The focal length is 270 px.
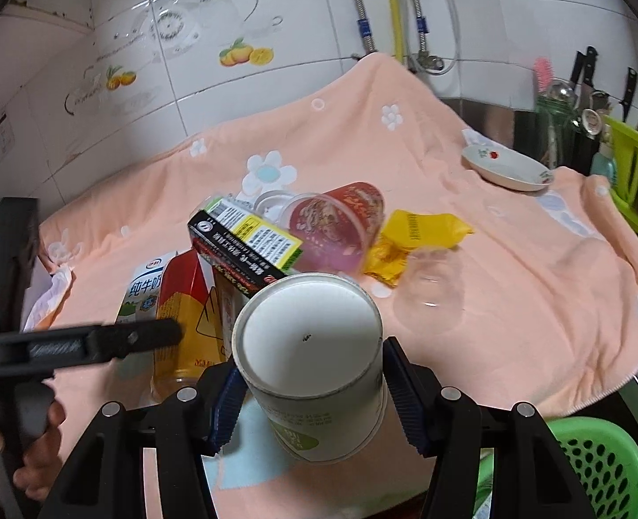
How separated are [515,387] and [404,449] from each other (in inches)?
3.63

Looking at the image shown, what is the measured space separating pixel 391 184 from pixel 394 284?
9.00 inches

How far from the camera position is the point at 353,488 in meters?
0.120

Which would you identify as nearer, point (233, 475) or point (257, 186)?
point (233, 475)

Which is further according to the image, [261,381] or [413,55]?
[413,55]

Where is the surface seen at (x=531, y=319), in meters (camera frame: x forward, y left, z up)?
(0.176, -0.181, -0.048)

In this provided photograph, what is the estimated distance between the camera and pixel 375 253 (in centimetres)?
24.6

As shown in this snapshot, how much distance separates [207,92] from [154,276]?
355 millimetres

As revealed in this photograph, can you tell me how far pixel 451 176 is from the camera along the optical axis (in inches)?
14.74

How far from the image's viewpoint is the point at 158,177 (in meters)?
0.423

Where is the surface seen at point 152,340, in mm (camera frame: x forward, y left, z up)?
(132, 96, -46)

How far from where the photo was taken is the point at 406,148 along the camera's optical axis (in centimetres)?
42.1

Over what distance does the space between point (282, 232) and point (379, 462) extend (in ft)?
0.608

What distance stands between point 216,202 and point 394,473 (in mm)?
256

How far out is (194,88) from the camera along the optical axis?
1.273ft

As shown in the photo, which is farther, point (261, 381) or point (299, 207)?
point (299, 207)

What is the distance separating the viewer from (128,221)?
0.440 meters

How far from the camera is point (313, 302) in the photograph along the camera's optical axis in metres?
0.103

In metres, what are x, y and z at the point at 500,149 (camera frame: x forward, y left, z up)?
(0.438, -0.375, 0.233)

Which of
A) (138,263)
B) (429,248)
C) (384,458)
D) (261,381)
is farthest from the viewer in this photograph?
(138,263)

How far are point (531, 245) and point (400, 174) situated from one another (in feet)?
0.788

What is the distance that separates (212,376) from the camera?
0.084 metres

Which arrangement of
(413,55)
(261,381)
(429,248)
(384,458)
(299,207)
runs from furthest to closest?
(413,55) → (299,207) → (429,248) → (384,458) → (261,381)
